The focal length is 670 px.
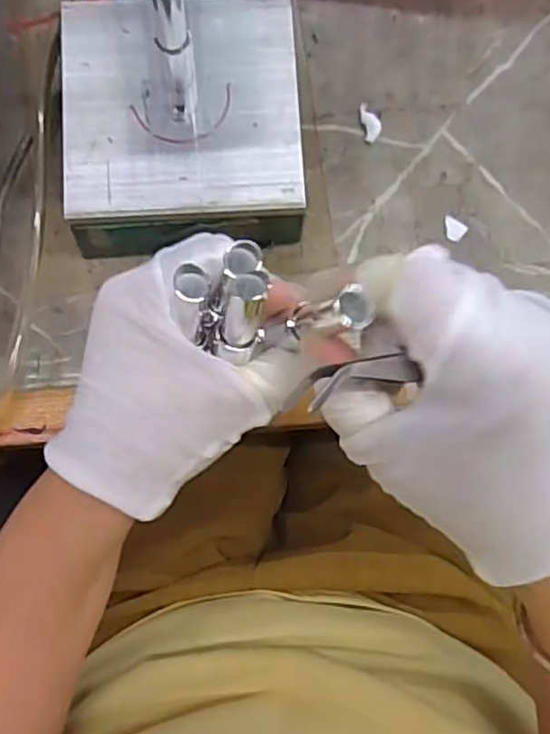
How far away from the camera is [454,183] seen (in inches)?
15.71

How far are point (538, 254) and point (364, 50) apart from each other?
16.0 cm

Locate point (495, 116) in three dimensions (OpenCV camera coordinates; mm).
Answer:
(130, -148, 408)

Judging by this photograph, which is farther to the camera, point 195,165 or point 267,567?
point 267,567

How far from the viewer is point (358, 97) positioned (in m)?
0.407

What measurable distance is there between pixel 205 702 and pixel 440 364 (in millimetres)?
201

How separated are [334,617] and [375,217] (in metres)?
0.230

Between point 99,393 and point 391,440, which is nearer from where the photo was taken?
point 391,440

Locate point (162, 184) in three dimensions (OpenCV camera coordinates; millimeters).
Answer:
(-56, -91, 335)

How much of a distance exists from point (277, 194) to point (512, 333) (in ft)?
0.566

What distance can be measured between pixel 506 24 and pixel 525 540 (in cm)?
33.4

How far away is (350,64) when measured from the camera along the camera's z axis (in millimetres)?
410

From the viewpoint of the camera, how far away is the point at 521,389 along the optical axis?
0.629 ft

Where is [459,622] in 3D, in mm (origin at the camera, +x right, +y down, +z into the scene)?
(111, 154, 404)

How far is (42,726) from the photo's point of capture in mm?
280

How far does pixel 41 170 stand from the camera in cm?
36.0

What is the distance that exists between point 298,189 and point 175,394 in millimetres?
144

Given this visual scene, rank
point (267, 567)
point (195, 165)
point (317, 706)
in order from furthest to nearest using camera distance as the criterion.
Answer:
point (267, 567) > point (195, 165) > point (317, 706)

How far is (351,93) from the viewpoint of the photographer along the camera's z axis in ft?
1.337

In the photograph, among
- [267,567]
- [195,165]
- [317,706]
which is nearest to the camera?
[317,706]

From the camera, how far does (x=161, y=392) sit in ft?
0.800

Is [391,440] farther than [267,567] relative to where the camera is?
No

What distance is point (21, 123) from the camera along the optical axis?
386 mm
